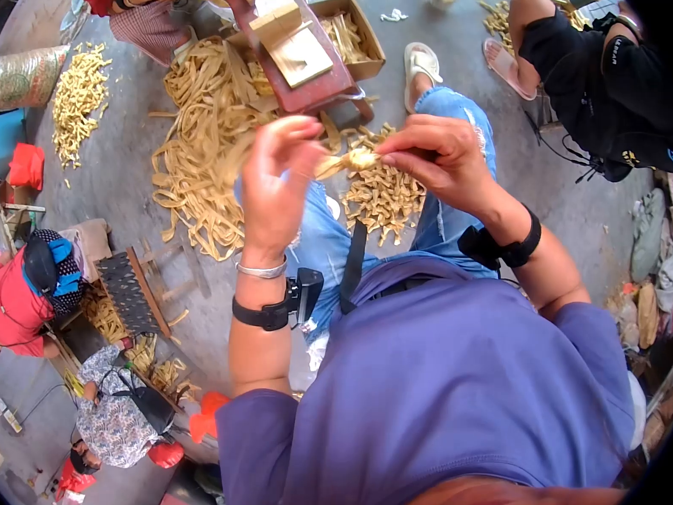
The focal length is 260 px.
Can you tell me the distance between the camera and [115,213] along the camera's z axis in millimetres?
928

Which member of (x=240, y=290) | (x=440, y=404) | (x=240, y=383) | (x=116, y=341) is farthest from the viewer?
(x=116, y=341)

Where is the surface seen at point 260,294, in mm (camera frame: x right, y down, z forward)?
(-77, 43, 255)

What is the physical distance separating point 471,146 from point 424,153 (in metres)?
0.051

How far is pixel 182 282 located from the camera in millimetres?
996

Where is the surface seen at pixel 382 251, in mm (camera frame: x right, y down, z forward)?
(161, -3, 908)

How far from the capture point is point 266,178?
210 millimetres

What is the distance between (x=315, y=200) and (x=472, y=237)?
0.241 metres

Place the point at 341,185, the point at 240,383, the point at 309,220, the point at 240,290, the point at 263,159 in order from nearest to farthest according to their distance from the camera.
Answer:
the point at 263,159
the point at 240,290
the point at 240,383
the point at 309,220
the point at 341,185

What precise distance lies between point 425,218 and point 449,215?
2.34 inches

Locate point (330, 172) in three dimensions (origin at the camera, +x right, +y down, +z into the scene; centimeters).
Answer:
(-0.5, -7.6, 24.1)

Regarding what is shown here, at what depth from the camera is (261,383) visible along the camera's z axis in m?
0.291

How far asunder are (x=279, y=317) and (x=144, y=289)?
641mm

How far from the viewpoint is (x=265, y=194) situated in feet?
0.689

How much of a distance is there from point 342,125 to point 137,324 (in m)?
0.989

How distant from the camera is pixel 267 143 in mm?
207

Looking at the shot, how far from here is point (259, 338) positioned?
278 millimetres

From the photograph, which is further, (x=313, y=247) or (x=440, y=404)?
(x=313, y=247)

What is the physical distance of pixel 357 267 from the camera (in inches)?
17.34

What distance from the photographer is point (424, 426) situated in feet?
0.499

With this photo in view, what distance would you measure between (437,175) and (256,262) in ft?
0.601
